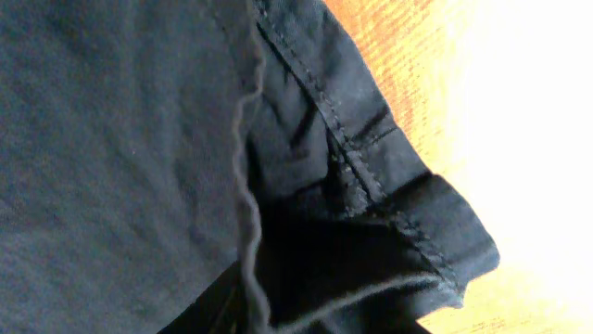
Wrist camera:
fingertip-to-dark cloth at [207, 152] lateral offset (cm; use signs: + is right): -2.6
approach-axis distance from fingertips to the dark cloth at [207, 152] (cm): 1.2
